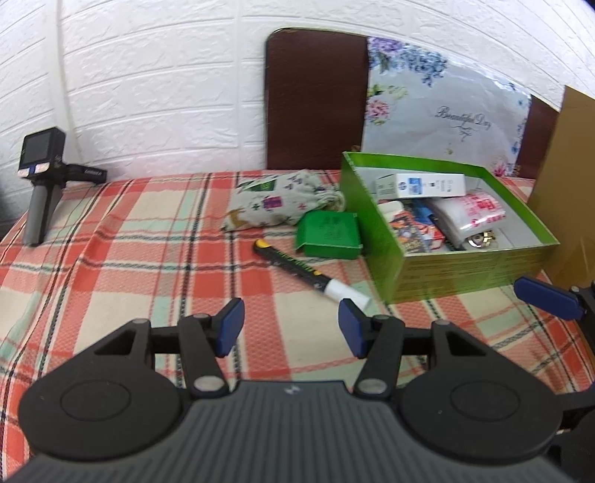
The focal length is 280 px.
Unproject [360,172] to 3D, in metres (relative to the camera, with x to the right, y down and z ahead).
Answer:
(0.099, -0.093, 0.376)

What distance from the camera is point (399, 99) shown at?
40.9 centimetres

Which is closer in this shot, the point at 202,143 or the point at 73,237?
the point at 73,237

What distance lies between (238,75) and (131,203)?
0.840 feet

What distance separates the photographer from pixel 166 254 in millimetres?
288

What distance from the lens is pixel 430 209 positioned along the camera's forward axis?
0.350 m

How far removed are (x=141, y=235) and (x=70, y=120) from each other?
297mm

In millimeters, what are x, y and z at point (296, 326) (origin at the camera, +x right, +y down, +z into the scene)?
(6, 76, 231)

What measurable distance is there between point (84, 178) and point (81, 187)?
0.206 ft

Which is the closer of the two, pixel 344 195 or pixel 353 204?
pixel 353 204

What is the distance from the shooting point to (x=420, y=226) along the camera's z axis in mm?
321

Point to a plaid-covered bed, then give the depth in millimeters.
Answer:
[111,268], 262 millimeters

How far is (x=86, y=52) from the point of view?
281 mm

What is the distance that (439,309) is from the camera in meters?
0.243

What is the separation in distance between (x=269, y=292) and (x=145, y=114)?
1.191 ft

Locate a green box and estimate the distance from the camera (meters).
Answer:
[464,268], 0.227 meters

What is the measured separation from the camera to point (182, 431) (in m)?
0.042

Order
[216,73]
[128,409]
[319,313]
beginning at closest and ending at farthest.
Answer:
[128,409]
[319,313]
[216,73]

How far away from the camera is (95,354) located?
0.205 feet
